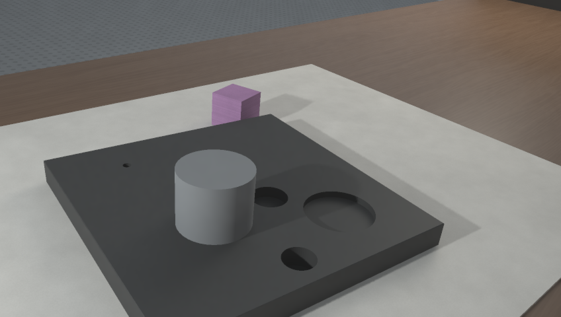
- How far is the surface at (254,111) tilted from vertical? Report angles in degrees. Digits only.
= 0
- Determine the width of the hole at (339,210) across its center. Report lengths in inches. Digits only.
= 2.1
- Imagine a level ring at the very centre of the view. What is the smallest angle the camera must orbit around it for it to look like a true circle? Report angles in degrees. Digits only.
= 62
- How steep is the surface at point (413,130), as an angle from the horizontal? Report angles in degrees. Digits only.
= 0
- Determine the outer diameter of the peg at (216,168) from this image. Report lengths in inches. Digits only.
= 2.0
